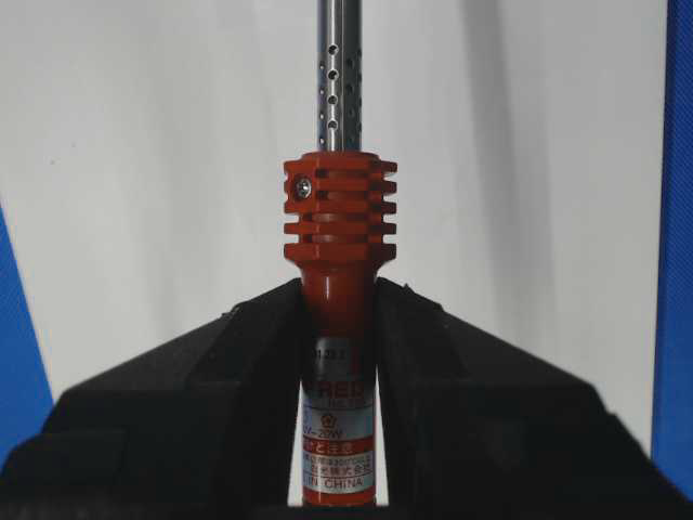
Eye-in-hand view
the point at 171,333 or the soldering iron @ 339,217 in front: the soldering iron @ 339,217
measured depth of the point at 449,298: 25.8 cm
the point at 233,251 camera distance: 24.4 cm
